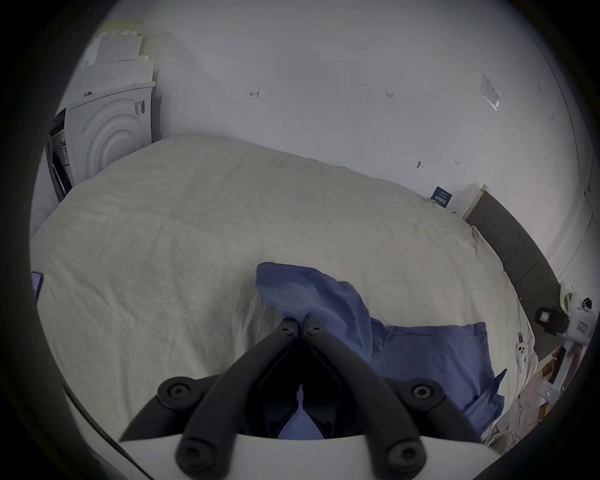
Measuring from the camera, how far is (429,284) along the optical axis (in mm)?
359

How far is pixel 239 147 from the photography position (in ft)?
2.30

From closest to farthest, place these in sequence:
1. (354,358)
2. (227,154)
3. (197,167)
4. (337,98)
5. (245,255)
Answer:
(354,358) → (245,255) → (197,167) → (227,154) → (337,98)

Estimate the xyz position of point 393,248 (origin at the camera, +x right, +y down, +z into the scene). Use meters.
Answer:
(0.242, 0.022, 0.420)

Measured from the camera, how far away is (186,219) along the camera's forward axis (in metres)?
0.30

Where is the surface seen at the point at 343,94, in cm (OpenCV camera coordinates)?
(21.0, -70.4, 65.0)

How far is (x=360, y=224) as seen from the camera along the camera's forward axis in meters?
0.46

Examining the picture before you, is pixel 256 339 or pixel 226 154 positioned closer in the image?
pixel 256 339

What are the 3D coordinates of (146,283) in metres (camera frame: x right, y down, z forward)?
(-0.231, 0.065, 0.195)

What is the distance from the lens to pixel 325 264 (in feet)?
1.06

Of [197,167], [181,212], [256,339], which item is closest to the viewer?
[256,339]

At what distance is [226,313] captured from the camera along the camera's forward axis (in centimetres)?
21.2

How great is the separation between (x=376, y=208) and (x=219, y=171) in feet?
1.72

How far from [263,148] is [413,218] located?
0.73 metres

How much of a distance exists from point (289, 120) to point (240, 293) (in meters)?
0.86

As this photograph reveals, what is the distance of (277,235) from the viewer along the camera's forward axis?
0.34 m

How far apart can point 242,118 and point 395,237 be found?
2.950 feet

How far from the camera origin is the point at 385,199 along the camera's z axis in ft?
2.17

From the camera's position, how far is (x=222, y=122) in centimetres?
76.0

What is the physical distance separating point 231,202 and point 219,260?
168mm

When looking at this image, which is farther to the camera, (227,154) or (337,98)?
(337,98)

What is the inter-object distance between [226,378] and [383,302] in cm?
30.7

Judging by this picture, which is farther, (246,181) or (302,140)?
(302,140)
